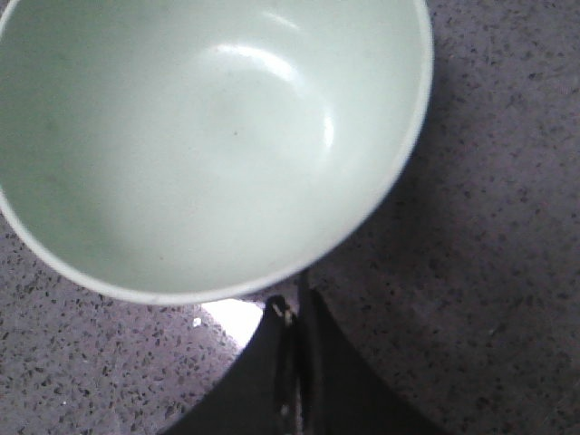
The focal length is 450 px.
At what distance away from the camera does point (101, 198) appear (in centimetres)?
15.5

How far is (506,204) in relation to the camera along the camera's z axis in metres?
0.161

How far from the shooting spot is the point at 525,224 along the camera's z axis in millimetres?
159

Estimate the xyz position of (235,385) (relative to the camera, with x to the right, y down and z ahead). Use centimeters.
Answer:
(-0.9, 3.0, 7.4)

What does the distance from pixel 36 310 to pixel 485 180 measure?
179 mm

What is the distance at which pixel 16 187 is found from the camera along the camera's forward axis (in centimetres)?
12.9

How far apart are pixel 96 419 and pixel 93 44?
13.6 cm

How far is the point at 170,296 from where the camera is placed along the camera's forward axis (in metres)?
0.112

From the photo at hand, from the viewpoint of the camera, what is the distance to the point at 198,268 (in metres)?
0.141

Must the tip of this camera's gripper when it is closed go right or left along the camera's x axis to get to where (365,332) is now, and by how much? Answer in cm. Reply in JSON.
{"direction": "right", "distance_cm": 2.5}

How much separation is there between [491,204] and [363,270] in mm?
52

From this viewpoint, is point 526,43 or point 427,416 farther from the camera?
point 526,43

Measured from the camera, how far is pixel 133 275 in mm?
127

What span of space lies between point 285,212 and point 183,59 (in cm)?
7.7

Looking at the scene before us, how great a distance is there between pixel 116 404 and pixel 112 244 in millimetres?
65

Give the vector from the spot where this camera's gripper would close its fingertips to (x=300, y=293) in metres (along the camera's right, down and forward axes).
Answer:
(0.002, -0.003, 0.035)

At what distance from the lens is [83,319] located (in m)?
0.174

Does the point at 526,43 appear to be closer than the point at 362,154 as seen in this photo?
No

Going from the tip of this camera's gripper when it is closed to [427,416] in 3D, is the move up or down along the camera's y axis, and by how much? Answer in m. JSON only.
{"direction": "down", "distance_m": 0.038}

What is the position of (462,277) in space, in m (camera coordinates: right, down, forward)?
(0.062, 0.025, 0.158)

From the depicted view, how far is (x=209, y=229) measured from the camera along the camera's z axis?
16.5cm

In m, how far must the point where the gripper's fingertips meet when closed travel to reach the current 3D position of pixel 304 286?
0.039

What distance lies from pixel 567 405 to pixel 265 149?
0.135 metres

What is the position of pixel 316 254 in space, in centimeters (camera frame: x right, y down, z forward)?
(0.7, 1.2, 11.0)
